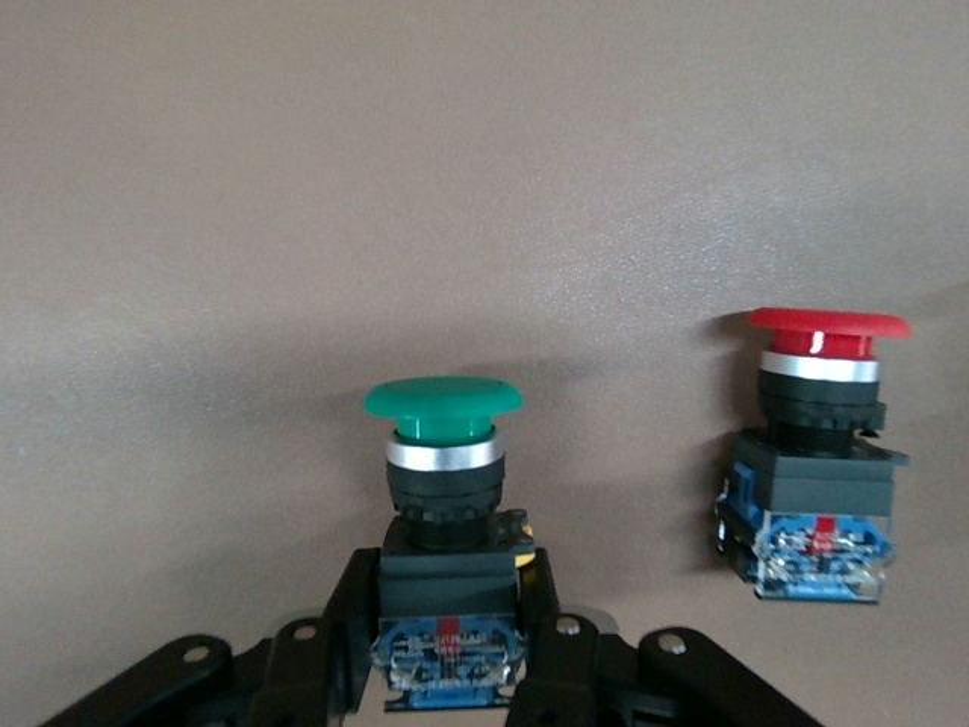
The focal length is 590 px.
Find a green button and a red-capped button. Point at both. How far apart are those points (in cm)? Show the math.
Green button: at (439, 409), depth ≈ 13.6 cm
Red-capped button: at (806, 332), depth ≈ 15.3 cm
Offset across the image ≈ 9.6 cm
Depth offset = 15.3 - 13.6 = 1.7 cm
Total distance = sqrt(offset across the image^2 + depth offset^2) = sqrt(9.6^2 + 1.7^2) = 9.7 cm
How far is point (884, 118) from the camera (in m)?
0.174
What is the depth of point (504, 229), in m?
0.175
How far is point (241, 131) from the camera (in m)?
0.171
